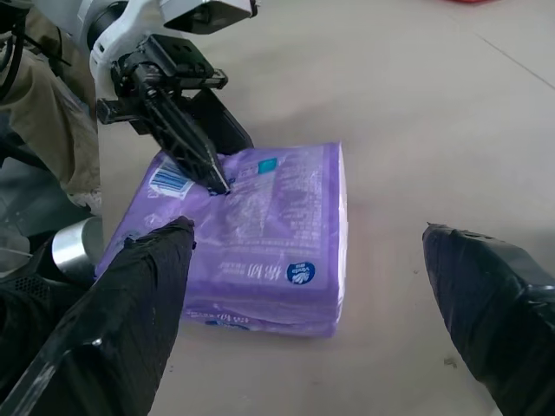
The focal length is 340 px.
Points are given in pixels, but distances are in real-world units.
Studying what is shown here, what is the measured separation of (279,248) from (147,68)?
0.406 ft

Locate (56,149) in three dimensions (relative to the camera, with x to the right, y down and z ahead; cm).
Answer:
(-62.7, -16.9, 98.3)

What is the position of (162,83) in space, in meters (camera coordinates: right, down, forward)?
(-0.062, -0.070, 0.191)

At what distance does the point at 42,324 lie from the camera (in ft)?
1.044

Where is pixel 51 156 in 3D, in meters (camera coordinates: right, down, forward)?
(-0.643, -0.149, 0.984)

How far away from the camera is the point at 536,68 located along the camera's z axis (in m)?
0.290

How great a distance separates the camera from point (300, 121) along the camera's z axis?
0.938 feet

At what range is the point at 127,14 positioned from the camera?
18.4cm

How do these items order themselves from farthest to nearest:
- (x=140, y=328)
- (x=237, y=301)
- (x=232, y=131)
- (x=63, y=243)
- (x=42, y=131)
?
(x=42, y=131)
(x=63, y=243)
(x=232, y=131)
(x=237, y=301)
(x=140, y=328)

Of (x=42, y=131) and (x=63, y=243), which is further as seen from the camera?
(x=42, y=131)

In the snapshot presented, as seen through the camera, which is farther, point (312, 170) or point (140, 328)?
point (312, 170)

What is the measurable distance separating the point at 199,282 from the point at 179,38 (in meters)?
0.144

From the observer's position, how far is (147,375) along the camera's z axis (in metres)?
0.068

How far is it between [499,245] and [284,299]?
0.090 m

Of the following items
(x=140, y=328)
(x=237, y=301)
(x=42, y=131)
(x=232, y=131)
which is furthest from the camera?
(x=42, y=131)

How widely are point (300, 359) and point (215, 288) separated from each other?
6.1 centimetres

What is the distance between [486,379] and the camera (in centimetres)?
7.1

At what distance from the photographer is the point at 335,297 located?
142 mm

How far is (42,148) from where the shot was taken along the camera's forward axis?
0.974m

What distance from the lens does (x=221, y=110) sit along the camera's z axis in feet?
0.738

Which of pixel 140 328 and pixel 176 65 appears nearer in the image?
pixel 140 328

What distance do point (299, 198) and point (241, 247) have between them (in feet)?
0.122

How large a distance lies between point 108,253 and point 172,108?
84mm
